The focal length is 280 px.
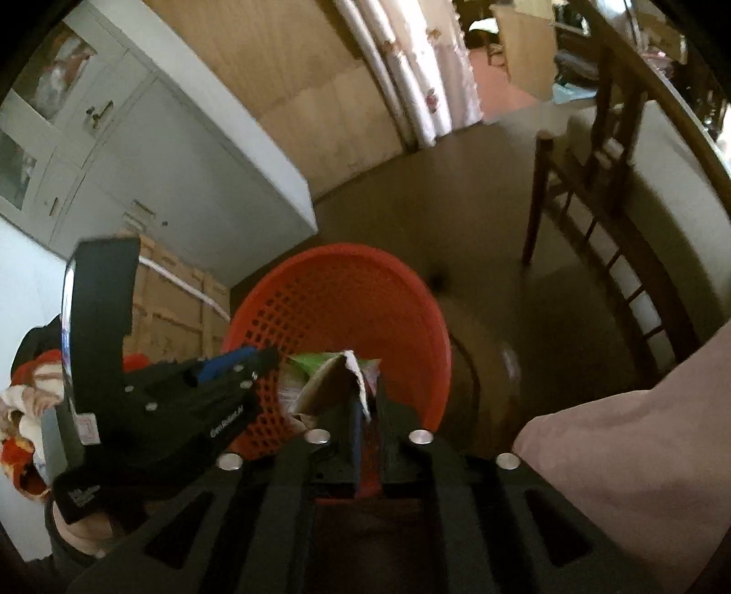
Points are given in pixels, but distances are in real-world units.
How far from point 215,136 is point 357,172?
80.6 centimetres

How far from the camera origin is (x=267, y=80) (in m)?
0.75

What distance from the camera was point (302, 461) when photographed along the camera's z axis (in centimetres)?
6.7

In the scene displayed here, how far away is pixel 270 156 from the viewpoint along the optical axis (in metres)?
0.88

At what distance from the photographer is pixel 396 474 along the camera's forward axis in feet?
0.22

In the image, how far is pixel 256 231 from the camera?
948 mm

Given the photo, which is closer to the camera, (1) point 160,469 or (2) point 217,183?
(1) point 160,469

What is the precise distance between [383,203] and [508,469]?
110.8 cm

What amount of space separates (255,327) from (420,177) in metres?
1.04

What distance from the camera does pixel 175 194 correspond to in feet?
2.22

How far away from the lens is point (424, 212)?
0.95 meters

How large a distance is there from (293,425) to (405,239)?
2.582 feet

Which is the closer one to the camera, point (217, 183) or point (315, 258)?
point (315, 258)

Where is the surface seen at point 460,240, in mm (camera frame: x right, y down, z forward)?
(298, -225, 843)

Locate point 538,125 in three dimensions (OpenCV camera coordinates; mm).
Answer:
(835, -904, 959)

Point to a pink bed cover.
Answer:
(640, 457)

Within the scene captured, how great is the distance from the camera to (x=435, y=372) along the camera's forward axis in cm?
16.7

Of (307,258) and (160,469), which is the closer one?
(160,469)
